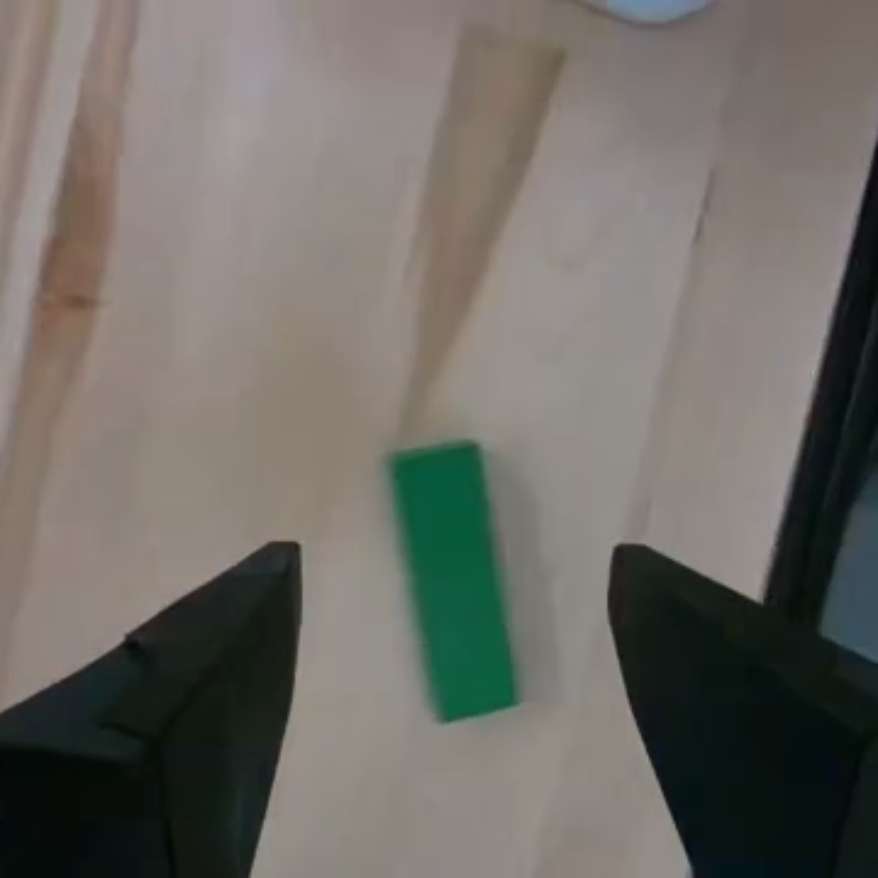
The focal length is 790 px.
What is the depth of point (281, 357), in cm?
22.3
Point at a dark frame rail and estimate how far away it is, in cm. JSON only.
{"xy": [857, 367], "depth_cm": 25.4}
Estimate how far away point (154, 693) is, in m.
0.07
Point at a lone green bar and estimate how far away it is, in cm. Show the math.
Pixel: (449, 581)
Opposite edges: (433, 447), (476, 715)
Span in the image = sqrt((476 - 433)^2 + (715 - 447)^2) = 271 px
True span ≈ 7.8 cm
Depth = focal length * true span / span in the image = 790 * 7.8 / 271 = 22.7 cm
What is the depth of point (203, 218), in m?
0.22
